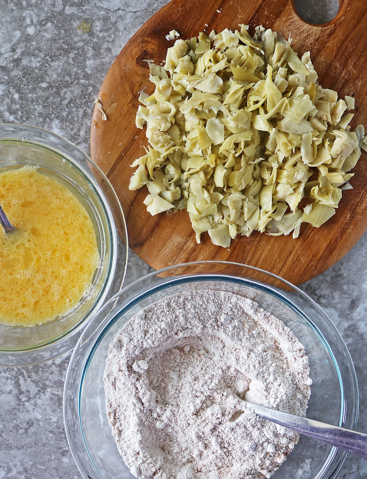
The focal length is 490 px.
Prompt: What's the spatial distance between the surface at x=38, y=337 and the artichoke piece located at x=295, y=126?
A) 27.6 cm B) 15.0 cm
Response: A

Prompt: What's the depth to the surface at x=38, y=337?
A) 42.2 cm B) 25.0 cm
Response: A

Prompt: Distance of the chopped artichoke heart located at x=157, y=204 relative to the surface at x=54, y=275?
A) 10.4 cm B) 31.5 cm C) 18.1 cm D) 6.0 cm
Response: A

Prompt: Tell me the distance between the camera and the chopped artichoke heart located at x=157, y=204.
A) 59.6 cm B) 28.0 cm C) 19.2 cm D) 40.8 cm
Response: D

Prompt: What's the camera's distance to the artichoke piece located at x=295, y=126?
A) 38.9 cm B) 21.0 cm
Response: A

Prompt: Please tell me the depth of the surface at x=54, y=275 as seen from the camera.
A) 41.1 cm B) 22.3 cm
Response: A

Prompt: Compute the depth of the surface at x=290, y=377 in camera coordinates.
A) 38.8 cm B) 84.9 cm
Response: A

